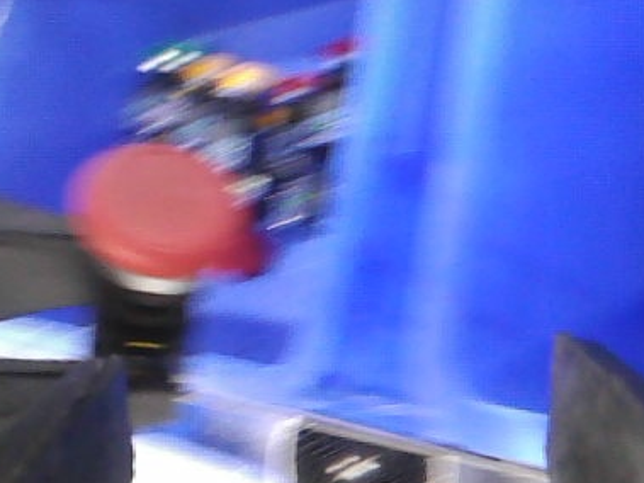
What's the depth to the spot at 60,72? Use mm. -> About 685 millimeters.
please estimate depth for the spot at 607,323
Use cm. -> About 36.4 centimeters.
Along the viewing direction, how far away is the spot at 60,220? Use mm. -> About 223 millimeters.
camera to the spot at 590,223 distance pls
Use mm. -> About 355 millimeters.
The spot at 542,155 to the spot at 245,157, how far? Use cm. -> About 30.7 centimeters.
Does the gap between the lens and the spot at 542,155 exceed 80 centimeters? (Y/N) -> N.
